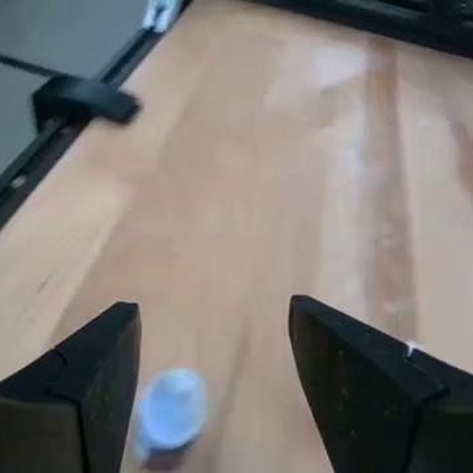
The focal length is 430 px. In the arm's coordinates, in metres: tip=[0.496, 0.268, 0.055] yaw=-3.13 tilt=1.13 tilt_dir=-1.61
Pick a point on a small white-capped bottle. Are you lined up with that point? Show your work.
Small white-capped bottle: at (172, 407)
Spot straight below the gripper: (191, 400)
Offset right in the image ≈ -0.010 m
Offset up in the image ≈ -0.019 m
Image right, in the arm's axes = (cos(yaw), sin(yaw)) = (cos(-3.13), sin(-3.13)) = (-1.000, -0.012)
Image up, in the arm's axes = (-sin(yaw), cos(yaw)) = (0.012, -1.000)
Move = offset right × image right + offset up × image up = -0.010 × (-1.000, -0.012) + (-0.019) × (0.012, -1.000) = (0.010, 0.019) m
Target = tip + move = (0.496, 0.268) + (0.010, 0.019) = (0.506, 0.287) m
Distance to move = √(0.010² + 0.019²) = 0.021 m
Lined up (within 0.02 m)? 0.021 ≥ 0.02, so no
